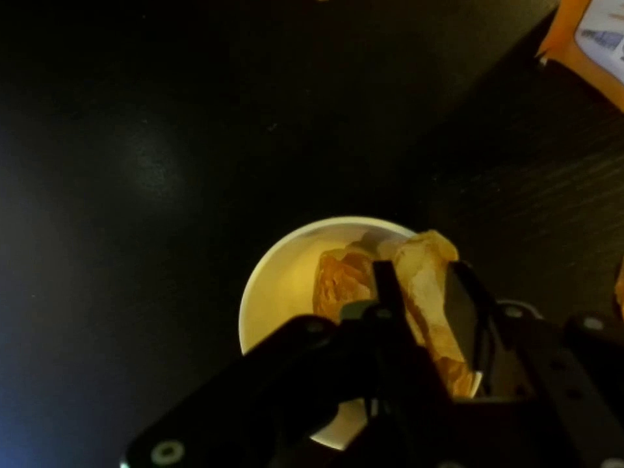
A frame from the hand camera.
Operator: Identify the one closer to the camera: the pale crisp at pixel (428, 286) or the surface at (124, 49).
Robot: The pale crisp at pixel (428, 286) is nearer.
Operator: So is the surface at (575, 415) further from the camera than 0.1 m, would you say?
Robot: No.
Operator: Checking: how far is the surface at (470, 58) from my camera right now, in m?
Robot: That's 0.238 m.
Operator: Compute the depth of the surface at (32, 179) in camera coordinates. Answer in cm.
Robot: Maybe 33.2 cm.
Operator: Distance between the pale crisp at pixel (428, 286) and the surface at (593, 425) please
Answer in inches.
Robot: I'd say 3.9 in.
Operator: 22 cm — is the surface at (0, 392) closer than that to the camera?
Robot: No.
